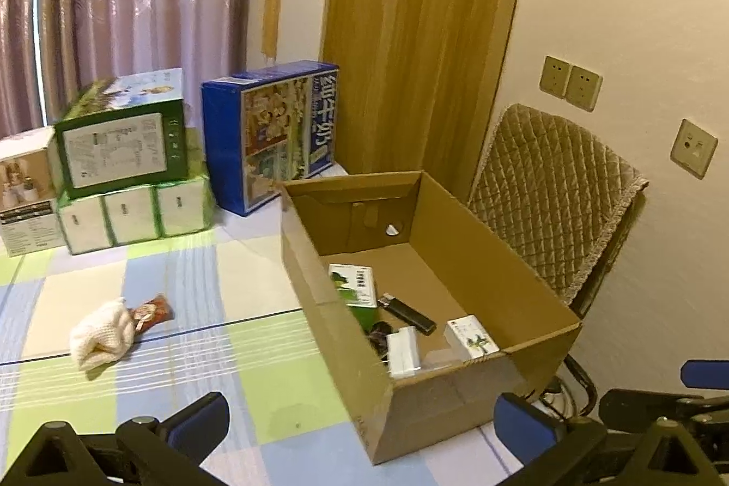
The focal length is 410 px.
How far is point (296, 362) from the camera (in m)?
0.45
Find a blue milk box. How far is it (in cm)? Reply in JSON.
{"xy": [275, 131], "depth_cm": 63.9}
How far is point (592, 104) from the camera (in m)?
0.72
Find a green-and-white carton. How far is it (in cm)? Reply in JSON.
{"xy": [354, 284], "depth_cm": 49.6}
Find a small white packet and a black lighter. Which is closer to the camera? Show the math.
Small white packet: at (472, 335), depth: about 47.2 cm
Black lighter: at (409, 314), depth: about 51.9 cm
Comparison: 47.2 < 51.9
Closer: small white packet
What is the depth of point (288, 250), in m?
0.53
